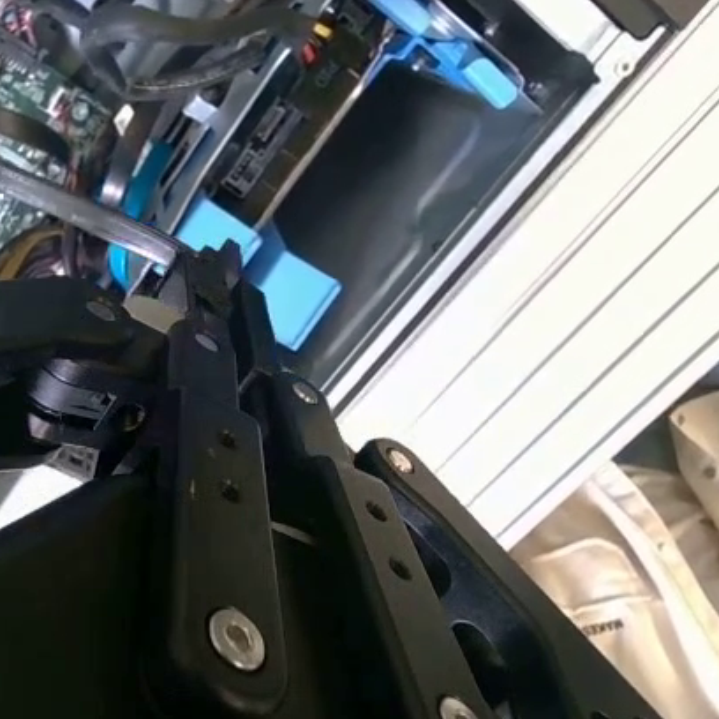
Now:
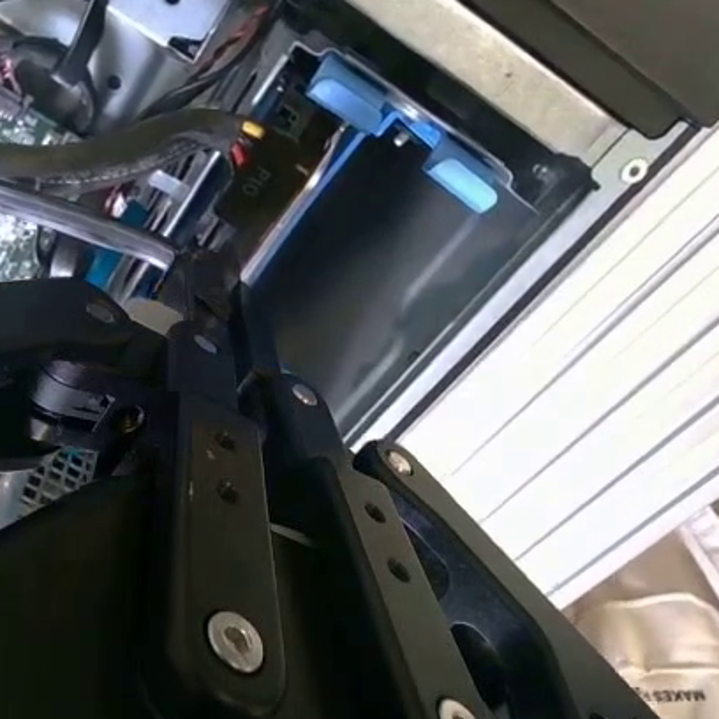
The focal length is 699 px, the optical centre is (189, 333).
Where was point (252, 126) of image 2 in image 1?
[322, 27]
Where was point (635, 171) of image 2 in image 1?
[626, 67]
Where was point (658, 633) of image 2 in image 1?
[578, 576]
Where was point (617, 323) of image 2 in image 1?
[551, 272]
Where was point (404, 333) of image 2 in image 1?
[422, 232]
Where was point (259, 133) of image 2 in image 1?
[328, 33]
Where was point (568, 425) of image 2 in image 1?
[511, 369]
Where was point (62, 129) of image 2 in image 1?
[71, 84]
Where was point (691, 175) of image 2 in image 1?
[609, 139]
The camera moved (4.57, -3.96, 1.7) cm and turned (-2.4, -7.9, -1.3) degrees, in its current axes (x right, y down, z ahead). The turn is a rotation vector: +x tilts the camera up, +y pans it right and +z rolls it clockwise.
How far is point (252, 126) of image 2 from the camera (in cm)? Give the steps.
In image 1: (322, 27)
Lens distortion: small
Without the rotation = (322, 27) rotated by (2.4, 7.9, 1.3) degrees = (437, -17)
Parallax in x = 437 - 252 = 185 px
Pixels from centre = 437 - 189 = 248 px
Depth = (focal length * move right - pixels from centre * move ahead) / parallax = (699 * 4.57 - 248 * 1.7) / 185 = (3194.43 - 421.6) / 185 = 2772.83 / 185 = 15.0 cm
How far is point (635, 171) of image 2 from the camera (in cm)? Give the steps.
In image 1: (626, 67)
Lens distortion: small
Without the rotation = (626, 67) rotated by (2.4, 7.9, 1.3) degrees = (791, 15)
Parallax in x = 791 - 635 = 156 px
Pixels from centre = 791 - 189 = 602 px
Depth = (focal length * move right - pixels from centre * move ahead) / parallax = (699 * 4.57 - 602 * 1.7) / 156 = (3194.43 - 1023.4) / 156 = 2171.03 / 156 = 13.9 cm
